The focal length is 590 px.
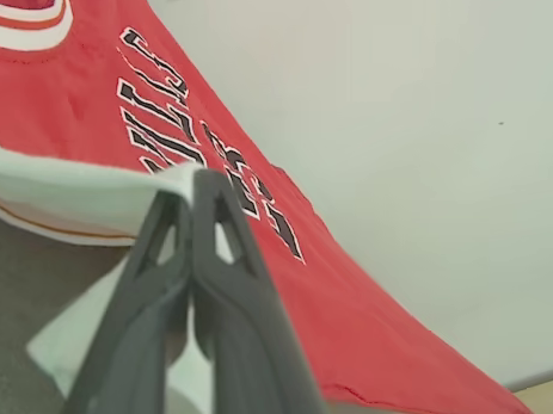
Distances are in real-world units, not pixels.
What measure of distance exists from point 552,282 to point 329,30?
0.65 meters

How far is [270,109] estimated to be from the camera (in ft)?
2.04

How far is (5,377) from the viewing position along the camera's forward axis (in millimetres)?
166

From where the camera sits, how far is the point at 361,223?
797 mm

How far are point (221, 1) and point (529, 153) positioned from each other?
0.45m

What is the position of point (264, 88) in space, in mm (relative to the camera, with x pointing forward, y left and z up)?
(601, 13, 123)

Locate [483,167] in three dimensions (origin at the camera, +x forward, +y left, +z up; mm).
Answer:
(765, -253, 50)

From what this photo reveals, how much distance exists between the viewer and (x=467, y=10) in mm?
588

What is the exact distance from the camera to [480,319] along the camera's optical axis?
104.9cm

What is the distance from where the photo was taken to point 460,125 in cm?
70.2

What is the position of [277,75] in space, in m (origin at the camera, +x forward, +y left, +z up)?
(0.592, -0.001, 0.134)

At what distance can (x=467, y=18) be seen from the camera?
23.49 inches

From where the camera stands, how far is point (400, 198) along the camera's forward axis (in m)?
0.78

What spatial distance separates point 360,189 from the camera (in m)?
0.75
